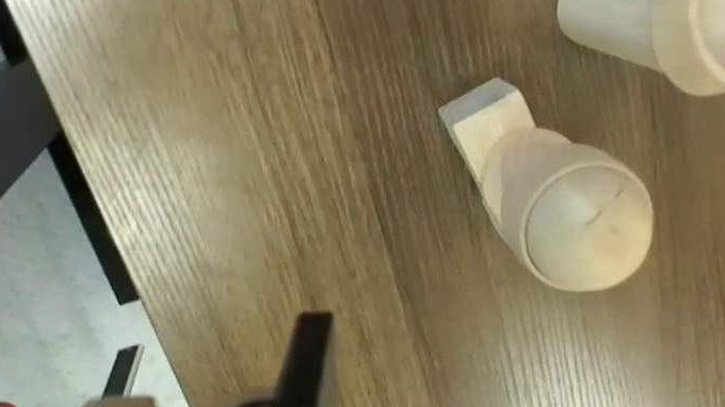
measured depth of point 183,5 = 306 mm
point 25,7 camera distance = 300 mm
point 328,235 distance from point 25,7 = 145 mm
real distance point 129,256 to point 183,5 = 105 mm
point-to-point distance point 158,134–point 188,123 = 13 mm
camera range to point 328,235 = 345 mm
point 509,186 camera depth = 280 mm
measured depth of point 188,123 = 321 mm
